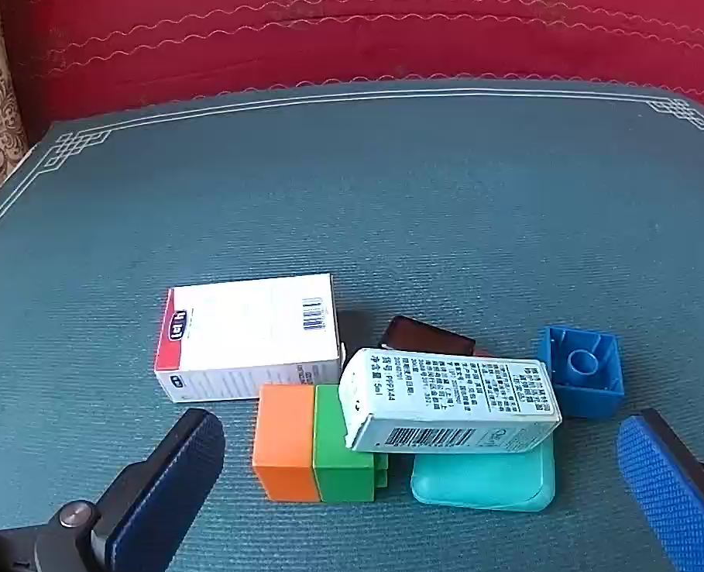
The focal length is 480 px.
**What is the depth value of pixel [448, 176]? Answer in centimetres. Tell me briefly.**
From the lens, pixel [448, 176] is about 31.1 cm away.

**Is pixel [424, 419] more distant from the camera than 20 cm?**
nope

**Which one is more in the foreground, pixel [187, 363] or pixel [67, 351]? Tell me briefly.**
Comparing how far pixel [187, 363] and pixel [67, 351] are from the camera, the nearer is pixel [187, 363].

